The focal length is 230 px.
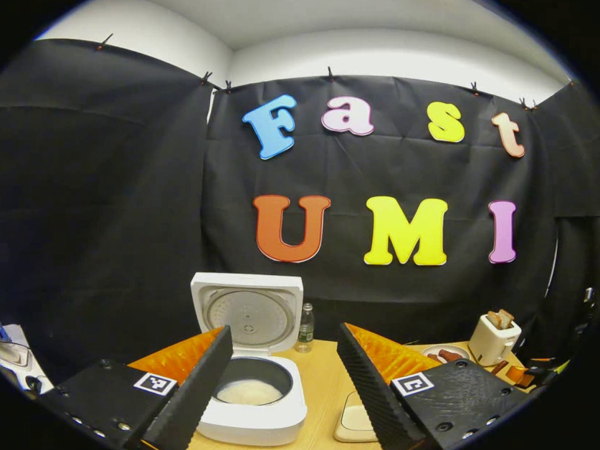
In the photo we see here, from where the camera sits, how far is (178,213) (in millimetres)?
817

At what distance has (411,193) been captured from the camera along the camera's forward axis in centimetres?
78.0

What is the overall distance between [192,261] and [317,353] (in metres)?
0.636

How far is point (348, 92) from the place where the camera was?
2.760ft

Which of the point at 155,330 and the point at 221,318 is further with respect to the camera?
the point at 155,330

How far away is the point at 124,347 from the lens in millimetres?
536

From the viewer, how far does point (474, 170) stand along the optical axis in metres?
0.704

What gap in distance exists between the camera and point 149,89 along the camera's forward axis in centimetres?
61.3

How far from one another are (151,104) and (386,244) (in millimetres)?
1115

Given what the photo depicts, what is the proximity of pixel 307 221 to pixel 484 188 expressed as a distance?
2.481ft

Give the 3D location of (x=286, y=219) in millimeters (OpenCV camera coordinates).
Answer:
(-53, -24, 888)

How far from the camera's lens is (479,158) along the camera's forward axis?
2.278 feet

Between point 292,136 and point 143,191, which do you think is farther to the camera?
point 292,136

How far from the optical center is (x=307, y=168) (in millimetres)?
880

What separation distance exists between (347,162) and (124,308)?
1.047m

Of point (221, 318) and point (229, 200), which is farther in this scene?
point (229, 200)

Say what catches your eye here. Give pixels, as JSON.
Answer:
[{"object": "white rice cooker", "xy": [251, 412]}]

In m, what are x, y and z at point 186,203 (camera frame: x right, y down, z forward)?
(-0.465, -0.099, 0.850)
